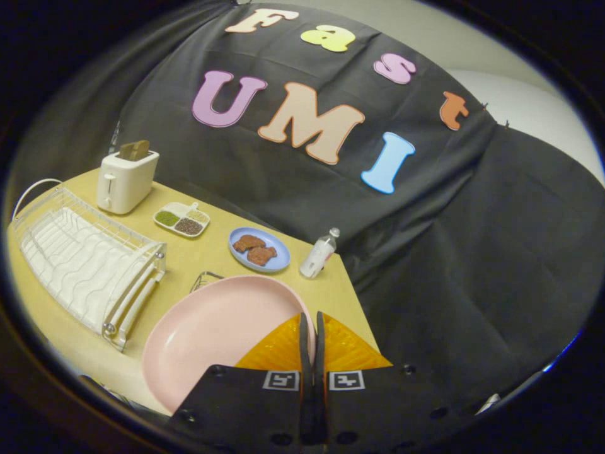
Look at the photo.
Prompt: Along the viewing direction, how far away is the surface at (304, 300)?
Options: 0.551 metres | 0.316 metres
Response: 0.551 metres

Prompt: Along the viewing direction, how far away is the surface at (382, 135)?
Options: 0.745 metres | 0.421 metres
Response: 0.745 metres

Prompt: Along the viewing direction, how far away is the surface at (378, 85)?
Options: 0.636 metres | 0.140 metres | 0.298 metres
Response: 0.636 metres

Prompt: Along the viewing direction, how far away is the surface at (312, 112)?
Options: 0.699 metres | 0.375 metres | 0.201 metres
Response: 0.699 metres

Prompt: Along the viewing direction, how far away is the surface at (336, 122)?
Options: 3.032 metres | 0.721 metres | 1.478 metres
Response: 0.721 metres

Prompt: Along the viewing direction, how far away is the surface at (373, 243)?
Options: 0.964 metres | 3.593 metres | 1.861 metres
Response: 0.964 metres

